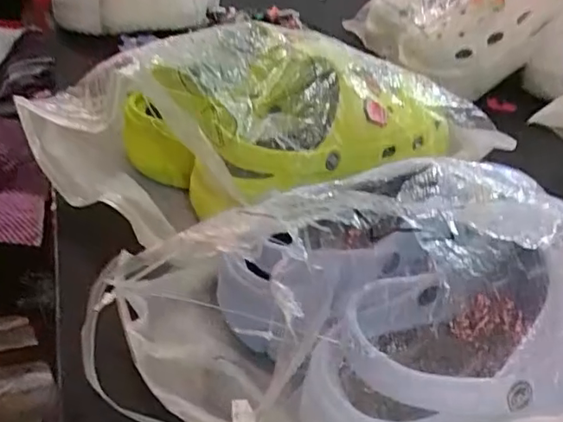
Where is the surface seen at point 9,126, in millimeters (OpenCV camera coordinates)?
(-513, -159, 1103)

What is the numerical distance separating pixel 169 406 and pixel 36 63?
1170 millimetres

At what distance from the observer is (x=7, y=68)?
4.474ft

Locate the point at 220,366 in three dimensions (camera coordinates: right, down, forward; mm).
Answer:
(-37, 94, 355)

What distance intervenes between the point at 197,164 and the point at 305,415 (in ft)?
0.727

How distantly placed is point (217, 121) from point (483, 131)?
0.852 ft

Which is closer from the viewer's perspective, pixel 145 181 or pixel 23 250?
pixel 145 181

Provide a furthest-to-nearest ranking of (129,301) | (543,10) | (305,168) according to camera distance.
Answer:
(543,10)
(305,168)
(129,301)

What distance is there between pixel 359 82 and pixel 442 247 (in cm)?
25.9

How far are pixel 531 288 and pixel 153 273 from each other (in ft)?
0.750

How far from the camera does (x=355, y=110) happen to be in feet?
1.553

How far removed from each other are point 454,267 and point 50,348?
77.9 cm

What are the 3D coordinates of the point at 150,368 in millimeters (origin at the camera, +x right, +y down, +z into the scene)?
(-81, 97, 362)

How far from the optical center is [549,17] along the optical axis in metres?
0.658

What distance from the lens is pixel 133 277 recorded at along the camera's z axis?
1.245ft

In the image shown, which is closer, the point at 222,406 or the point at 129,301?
the point at 222,406

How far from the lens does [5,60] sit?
1366 mm

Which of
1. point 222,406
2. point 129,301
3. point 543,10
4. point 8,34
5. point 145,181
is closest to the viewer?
point 222,406

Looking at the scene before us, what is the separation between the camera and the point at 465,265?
0.253 meters

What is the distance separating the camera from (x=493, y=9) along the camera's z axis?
646mm

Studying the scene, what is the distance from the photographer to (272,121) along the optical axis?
1.473 ft

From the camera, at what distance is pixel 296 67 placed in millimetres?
491
